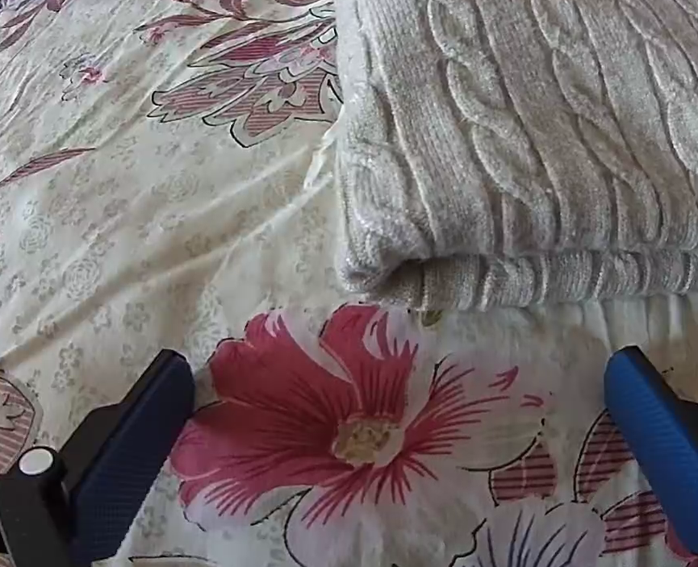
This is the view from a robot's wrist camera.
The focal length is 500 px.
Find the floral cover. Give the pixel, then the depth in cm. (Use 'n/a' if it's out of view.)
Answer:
[25, 218], 15 cm
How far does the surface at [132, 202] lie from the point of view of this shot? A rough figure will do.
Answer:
Roughly 15 cm.
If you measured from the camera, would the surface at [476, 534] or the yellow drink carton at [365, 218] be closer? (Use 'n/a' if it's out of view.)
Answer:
n/a
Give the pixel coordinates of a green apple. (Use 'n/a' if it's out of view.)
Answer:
n/a
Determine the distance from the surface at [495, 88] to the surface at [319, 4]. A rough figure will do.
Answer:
Roughly 14 cm.
